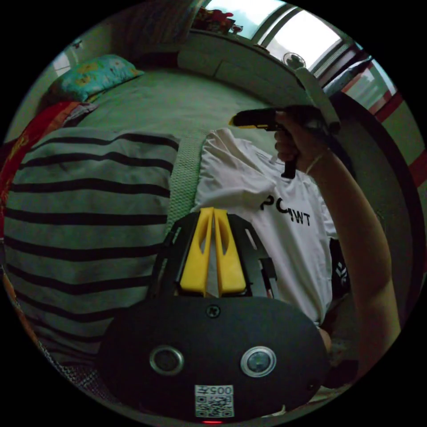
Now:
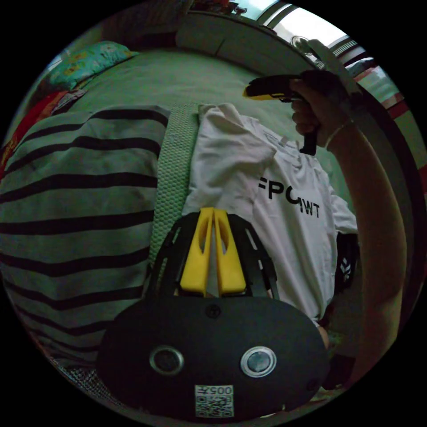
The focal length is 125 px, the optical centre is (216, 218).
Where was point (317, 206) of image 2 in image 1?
[308, 215]
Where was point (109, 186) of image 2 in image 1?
[136, 193]
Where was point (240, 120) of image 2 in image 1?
[235, 143]
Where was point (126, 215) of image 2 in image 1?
[148, 216]
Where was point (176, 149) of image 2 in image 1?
[182, 168]
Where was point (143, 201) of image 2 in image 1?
[161, 207]
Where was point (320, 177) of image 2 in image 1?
[309, 189]
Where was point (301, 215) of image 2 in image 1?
[292, 223]
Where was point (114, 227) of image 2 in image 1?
[139, 225]
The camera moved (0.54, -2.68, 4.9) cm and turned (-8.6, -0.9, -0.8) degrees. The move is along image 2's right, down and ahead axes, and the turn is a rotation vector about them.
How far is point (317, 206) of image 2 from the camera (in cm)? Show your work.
Same point in image 1: (308, 215)
Lens distortion: too large to triangulate
Depth ≈ 41.8 cm
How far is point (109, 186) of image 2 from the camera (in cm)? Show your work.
Same point in image 1: (136, 193)
Lens distortion: too large to triangulate
Depth ≈ 10.7 cm
